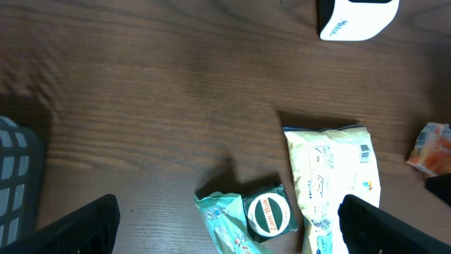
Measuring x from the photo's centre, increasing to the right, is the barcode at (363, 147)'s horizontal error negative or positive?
Positive.
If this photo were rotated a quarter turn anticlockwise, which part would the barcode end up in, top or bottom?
Top.
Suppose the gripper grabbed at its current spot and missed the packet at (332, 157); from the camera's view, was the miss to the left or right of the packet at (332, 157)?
Left.
